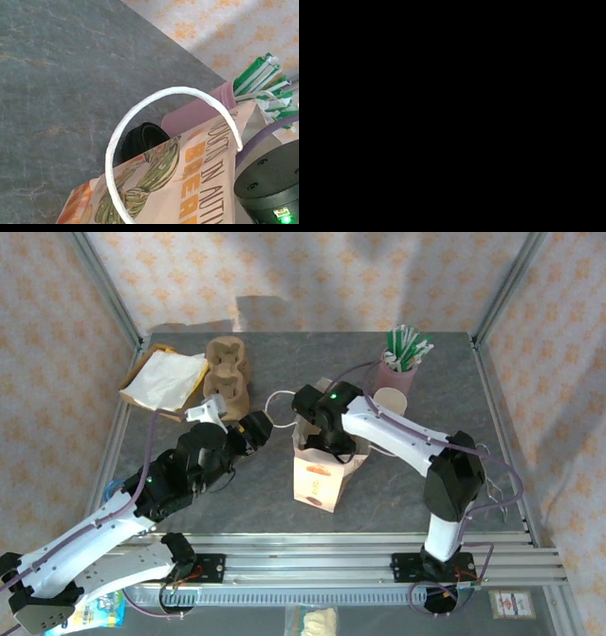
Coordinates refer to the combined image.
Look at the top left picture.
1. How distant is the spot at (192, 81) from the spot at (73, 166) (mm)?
Around 406 mm.
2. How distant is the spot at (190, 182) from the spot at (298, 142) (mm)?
Around 93 mm.
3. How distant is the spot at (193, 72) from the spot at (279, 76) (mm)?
Around 254 mm.
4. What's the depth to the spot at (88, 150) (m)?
The depth is 0.465 m.
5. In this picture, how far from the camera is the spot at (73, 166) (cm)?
43.6 cm.
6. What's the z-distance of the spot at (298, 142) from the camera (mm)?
About 181 mm.
